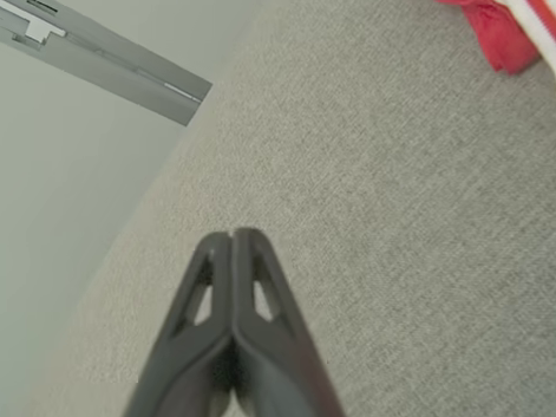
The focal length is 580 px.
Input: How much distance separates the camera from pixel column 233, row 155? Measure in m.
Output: 0.343
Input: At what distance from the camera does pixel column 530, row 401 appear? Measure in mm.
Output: 158
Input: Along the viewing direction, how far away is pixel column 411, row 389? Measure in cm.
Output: 18.6
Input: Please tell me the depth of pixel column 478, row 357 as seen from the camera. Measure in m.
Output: 0.172
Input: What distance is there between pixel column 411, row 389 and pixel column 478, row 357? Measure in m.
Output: 0.025
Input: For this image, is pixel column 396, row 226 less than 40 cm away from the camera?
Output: Yes.
